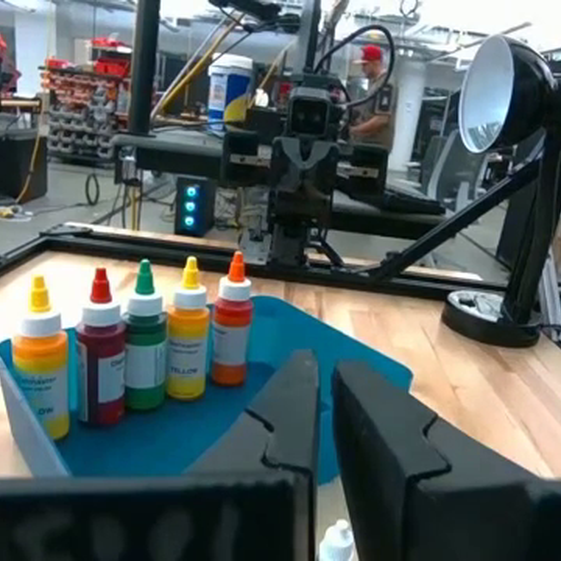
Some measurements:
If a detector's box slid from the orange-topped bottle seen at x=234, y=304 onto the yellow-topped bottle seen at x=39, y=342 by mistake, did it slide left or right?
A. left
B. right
A
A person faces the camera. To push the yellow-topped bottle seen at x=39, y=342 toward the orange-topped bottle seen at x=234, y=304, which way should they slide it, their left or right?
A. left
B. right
A
